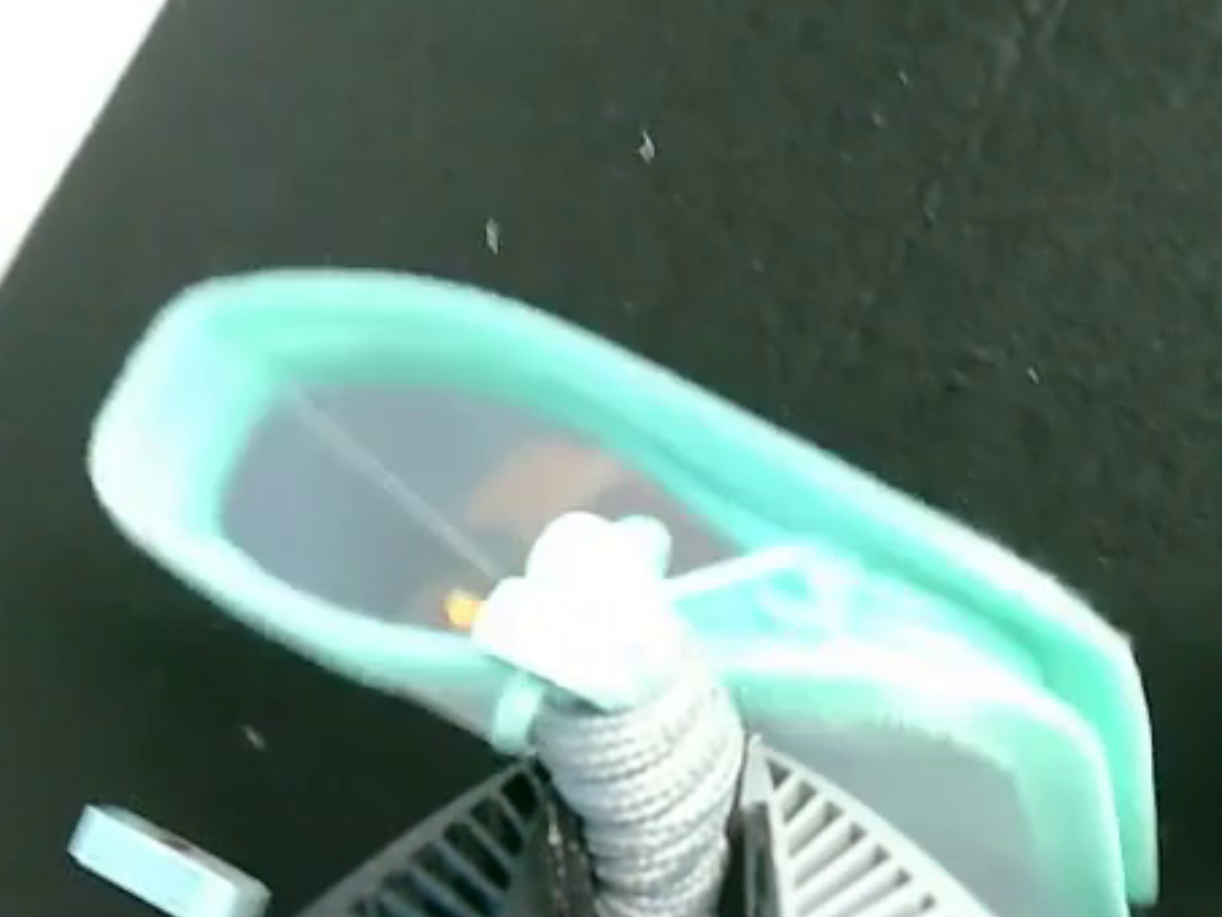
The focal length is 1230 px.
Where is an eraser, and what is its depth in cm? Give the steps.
Location: (125, 850)
Endpoints: (150, 905), (186, 842)
Size in the image = sqrt((186 - 150)^2 + (905 - 842)^2) = 73 px
Physical size: about 2.2 cm
Distance = focal length * physical size / size in the image = 1230 * 2.2 / 73 = 37.1 cm
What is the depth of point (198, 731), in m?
0.38
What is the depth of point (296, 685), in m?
0.37
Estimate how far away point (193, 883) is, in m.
0.37
